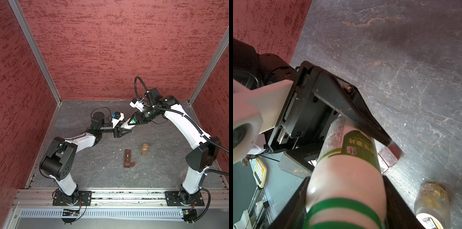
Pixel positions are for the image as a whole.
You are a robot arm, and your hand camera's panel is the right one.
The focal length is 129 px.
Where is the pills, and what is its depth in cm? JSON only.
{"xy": [434, 191], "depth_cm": 23.6}
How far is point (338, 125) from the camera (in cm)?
11.6
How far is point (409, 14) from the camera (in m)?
0.294
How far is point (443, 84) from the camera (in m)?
0.256
